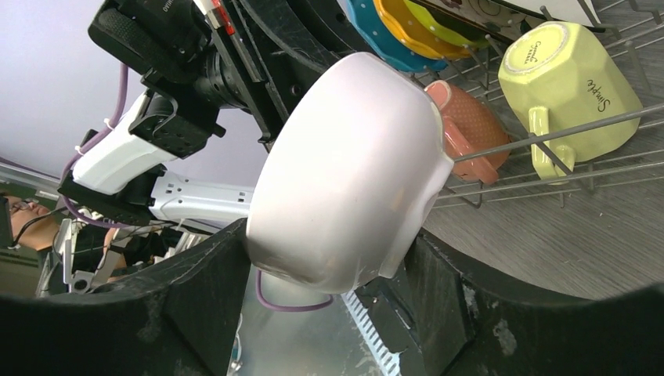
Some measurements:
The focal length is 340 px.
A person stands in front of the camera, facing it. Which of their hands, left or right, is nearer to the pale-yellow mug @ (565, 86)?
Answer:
left
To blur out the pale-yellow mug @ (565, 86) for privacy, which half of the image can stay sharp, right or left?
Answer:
left
